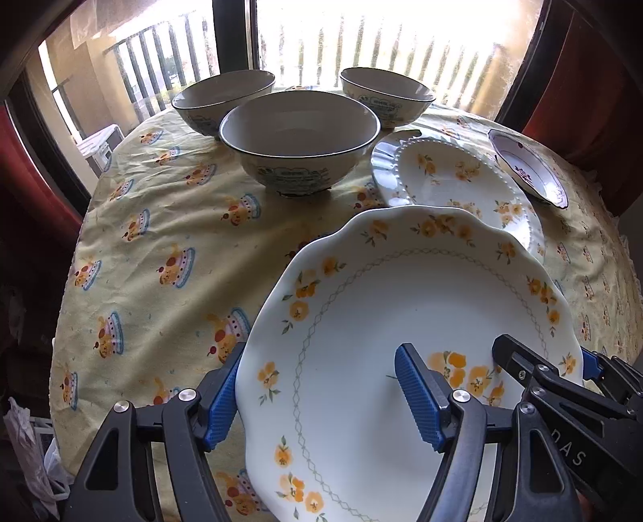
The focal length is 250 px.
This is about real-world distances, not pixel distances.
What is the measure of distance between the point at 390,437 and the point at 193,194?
0.255 m

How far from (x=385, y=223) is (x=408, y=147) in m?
0.155

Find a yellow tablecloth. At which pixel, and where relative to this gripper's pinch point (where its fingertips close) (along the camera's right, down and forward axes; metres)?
(168, 241), offset (-0.138, -0.070, 0.056)

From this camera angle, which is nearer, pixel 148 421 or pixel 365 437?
pixel 148 421

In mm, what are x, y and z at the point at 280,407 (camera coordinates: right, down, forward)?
(-19, 54, 94)

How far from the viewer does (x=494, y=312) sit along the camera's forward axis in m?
0.128

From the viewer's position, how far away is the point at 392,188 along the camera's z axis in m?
0.184

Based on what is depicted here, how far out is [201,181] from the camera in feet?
0.719

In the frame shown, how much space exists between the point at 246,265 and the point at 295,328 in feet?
0.299

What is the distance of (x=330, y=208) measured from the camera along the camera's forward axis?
206mm

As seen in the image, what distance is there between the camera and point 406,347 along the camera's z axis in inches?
4.16

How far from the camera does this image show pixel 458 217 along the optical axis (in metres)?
0.126

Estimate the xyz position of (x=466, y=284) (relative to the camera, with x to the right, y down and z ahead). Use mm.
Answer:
(88, 2, 134)

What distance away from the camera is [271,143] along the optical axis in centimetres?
19.4

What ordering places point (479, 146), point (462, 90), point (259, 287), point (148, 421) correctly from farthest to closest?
point (462, 90) > point (479, 146) > point (259, 287) > point (148, 421)

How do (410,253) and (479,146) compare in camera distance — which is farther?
(479,146)

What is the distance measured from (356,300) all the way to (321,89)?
392 millimetres

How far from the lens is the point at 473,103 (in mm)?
1500

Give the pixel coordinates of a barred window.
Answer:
[362, 44]
